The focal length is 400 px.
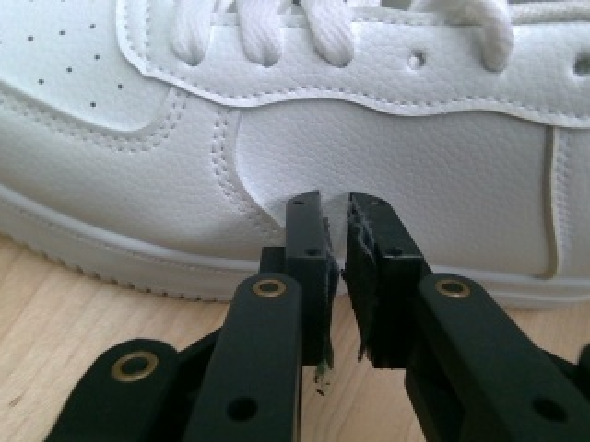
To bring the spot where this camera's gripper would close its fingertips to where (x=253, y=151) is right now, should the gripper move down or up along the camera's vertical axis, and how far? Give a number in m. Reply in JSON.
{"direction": "up", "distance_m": 0.019}

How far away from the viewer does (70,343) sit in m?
0.118

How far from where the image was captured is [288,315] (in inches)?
2.57

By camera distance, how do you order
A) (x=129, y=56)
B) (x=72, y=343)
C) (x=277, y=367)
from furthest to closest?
(x=72, y=343) → (x=129, y=56) → (x=277, y=367)

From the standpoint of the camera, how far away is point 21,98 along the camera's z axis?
8.7 cm

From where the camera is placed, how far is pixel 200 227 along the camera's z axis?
10.8 centimetres

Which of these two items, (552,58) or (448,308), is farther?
(552,58)

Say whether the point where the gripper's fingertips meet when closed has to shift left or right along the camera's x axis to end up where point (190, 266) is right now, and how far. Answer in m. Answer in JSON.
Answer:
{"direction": "left", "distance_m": 0.039}

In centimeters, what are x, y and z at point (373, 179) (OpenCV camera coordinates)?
(2.0, -1.1, 10.2)

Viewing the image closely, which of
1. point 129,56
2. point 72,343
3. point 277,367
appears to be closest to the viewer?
point 277,367

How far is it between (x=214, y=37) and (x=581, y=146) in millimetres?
90

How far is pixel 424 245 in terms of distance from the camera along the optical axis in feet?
0.385

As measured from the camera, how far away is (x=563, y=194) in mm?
118

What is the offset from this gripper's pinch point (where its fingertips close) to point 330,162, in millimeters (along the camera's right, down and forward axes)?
(-1, -16, -12)

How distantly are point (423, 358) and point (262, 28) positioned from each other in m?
0.074

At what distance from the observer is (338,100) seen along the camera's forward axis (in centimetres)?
9.2

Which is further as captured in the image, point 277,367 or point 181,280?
point 181,280

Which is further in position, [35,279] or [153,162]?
[35,279]

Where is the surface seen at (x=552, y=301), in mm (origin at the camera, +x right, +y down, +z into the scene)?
(101, 32, 157)

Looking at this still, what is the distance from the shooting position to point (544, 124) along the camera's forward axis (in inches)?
3.69

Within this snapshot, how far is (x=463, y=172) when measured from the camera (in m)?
0.100

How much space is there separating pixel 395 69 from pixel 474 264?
68mm

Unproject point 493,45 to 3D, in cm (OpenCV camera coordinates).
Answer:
(4.2, -3.8, 8.5)

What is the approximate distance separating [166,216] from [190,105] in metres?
0.037

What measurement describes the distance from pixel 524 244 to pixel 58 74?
0.138m

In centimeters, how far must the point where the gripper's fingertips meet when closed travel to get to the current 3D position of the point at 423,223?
2.6

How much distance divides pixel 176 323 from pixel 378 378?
0.235ft
